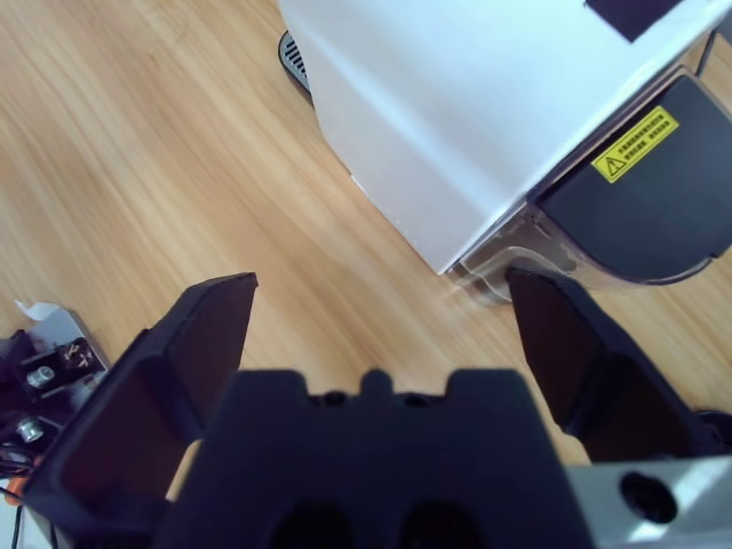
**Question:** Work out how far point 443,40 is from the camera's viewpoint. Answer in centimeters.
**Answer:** 12.7 centimeters

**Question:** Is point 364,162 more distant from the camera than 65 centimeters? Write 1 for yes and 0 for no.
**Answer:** 0

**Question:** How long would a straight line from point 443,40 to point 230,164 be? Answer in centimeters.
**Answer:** 25.8 centimeters

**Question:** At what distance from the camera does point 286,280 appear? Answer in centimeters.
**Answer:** 30.9 centimeters

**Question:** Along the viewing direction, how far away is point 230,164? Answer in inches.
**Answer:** 12.8 inches

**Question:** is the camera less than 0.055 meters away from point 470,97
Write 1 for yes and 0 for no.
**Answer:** 0

